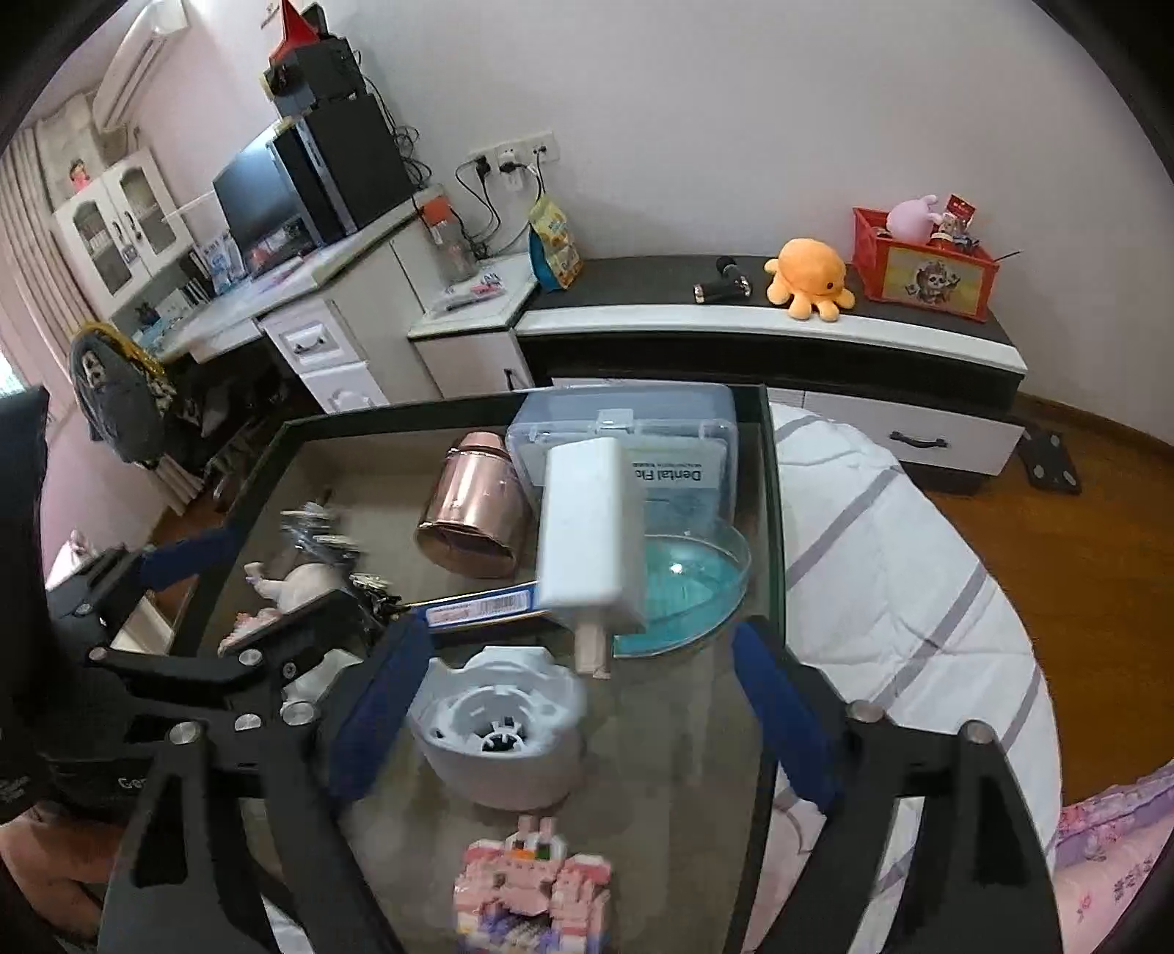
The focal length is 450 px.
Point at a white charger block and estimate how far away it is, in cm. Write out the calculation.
Position in the image: (591, 533)
Opposite edges: (591, 439), (591, 676)
Apparent size = 676 - 439 = 237 px
Real size ≈ 7.0 cm
Depth = focal length · real size / apparent size = 450 · 7.0 / 237 = 13.3 cm
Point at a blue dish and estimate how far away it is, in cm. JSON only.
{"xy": [683, 580], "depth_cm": 17.6}
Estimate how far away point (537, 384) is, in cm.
110.1
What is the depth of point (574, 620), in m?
0.12
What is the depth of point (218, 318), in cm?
98.3
